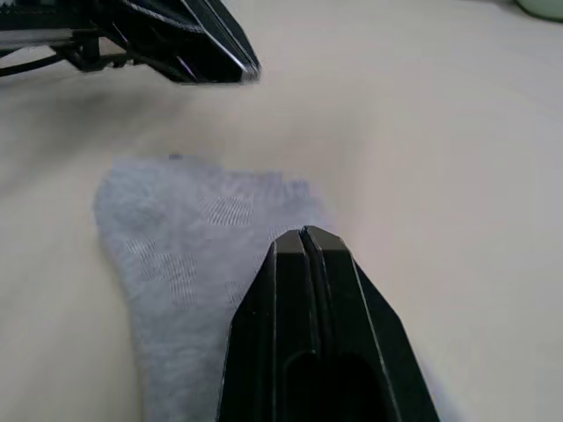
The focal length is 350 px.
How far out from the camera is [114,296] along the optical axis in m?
0.110

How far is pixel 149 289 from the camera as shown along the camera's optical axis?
0.342 ft

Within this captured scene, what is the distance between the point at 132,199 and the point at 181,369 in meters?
0.065

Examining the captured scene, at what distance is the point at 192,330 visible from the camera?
3.71 inches

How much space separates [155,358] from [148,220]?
0.048 m

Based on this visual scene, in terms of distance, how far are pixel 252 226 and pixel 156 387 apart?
0.057 m

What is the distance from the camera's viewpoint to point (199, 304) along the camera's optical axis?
0.099 meters

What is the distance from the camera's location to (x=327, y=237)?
0.275 ft

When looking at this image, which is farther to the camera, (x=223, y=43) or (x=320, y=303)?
(x=223, y=43)

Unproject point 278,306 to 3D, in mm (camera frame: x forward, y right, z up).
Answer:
(63, -1, -18)

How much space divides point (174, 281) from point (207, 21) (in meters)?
0.083

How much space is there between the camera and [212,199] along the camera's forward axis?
12.9 centimetres

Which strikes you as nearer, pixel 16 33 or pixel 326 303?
pixel 326 303

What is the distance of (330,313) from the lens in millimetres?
62

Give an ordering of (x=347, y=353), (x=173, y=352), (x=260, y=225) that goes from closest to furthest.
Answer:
(x=347, y=353) < (x=173, y=352) < (x=260, y=225)

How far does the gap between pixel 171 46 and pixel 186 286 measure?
0.267ft

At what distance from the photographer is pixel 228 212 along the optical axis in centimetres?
12.6

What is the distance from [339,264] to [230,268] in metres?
0.047

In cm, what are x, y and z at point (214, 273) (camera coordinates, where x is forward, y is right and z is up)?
(10.6, -2.1, -2.0)

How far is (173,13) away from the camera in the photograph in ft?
0.359

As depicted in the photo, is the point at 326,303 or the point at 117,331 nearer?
the point at 326,303

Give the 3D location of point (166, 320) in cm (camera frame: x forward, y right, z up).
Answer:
(9.7, -3.3, -3.2)

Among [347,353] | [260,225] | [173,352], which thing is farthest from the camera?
[260,225]
